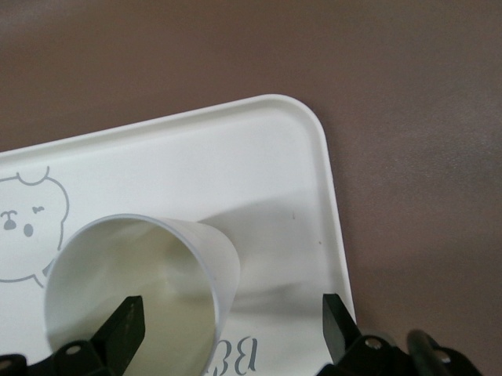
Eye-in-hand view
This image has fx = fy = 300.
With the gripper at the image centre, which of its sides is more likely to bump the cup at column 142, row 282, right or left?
Left.
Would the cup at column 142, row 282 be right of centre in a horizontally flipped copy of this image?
Yes.
